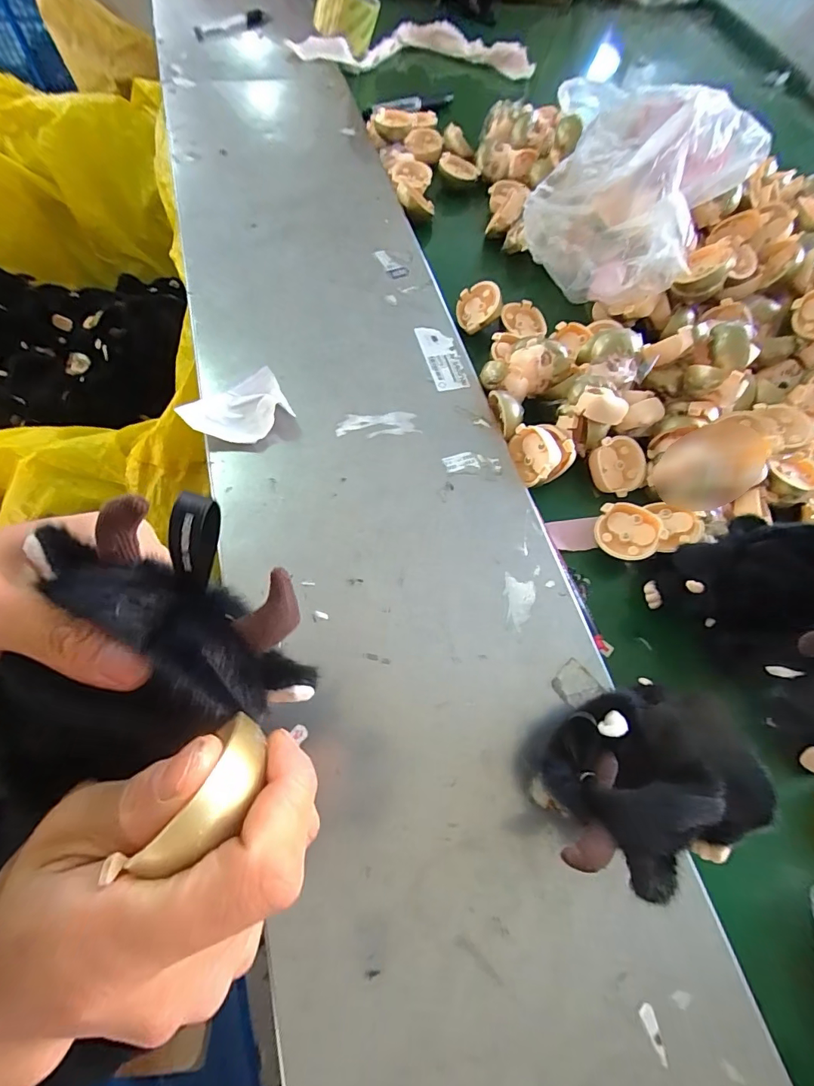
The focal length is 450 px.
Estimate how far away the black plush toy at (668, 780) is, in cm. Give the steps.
Edges: (597, 694), (726, 858)
Physical size ≈ 11.8 cm
Size in the image = √((726 - 597)² + (858 - 694)²) = 209 px
Distance = focal length × physical size / size in the image = 450 × 11.8 / 209 = 25.4 cm
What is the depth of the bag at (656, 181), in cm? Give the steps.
Edges: (722, 91), (568, 299)
Physical size ≈ 26.3 cm
Size in the image = √((722 - 568)² + (299 - 91)²) = 259 px
Distance = focal length × physical size / size in the image = 450 × 26.3 / 259 = 45.7 cm
